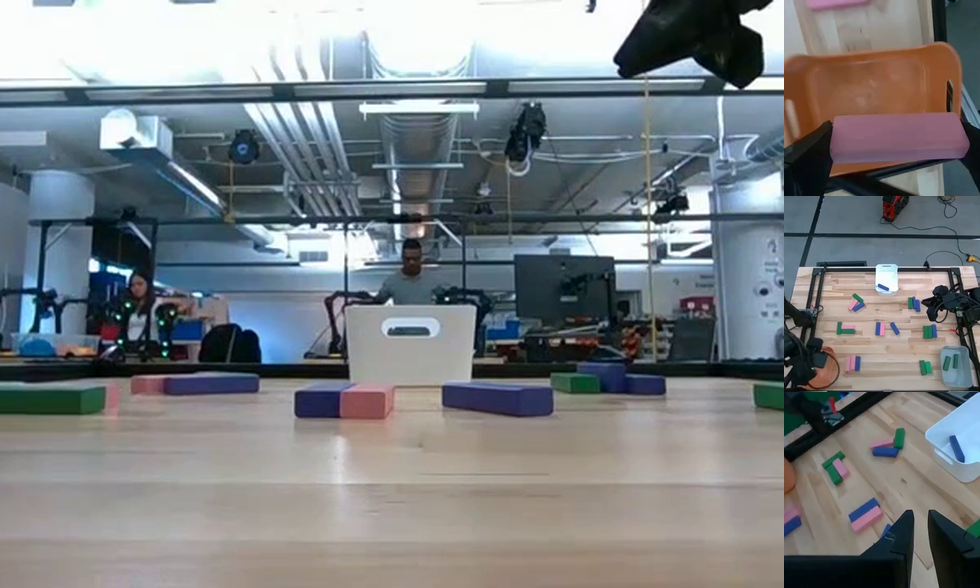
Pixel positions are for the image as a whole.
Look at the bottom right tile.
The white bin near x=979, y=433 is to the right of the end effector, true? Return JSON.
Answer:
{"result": true}
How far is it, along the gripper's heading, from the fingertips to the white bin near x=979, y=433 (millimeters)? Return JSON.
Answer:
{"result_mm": 382}
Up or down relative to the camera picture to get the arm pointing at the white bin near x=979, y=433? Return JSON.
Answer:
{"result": "up"}
